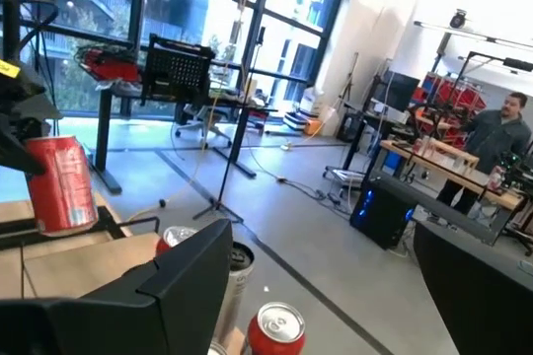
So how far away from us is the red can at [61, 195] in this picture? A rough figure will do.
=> 38 centimetres
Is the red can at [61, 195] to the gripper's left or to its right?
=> Left
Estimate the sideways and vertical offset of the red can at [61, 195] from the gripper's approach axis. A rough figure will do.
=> 30 centimetres left, 10 centimetres down
